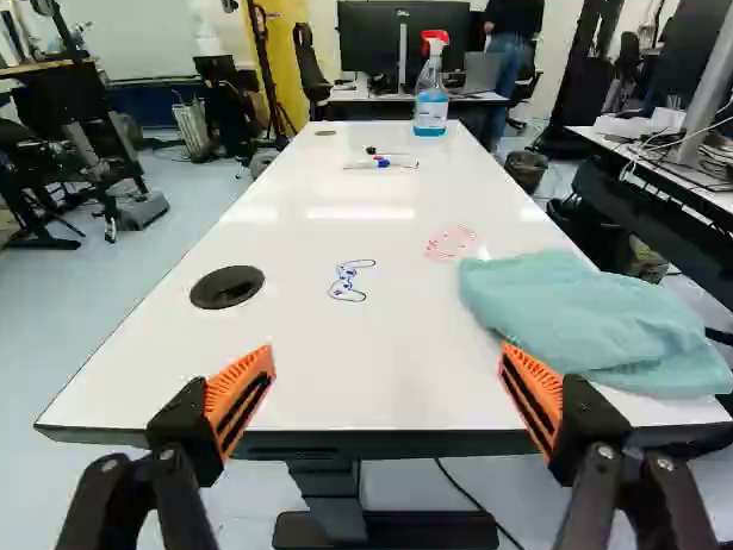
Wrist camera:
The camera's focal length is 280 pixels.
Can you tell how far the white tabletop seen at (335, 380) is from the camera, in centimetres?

25.4

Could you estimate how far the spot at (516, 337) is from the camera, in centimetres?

25.9

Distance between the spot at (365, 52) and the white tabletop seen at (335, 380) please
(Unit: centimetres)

219.1

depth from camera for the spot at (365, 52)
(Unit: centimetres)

185.8

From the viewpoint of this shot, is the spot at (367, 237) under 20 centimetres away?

no

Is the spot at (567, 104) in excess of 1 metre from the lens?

yes

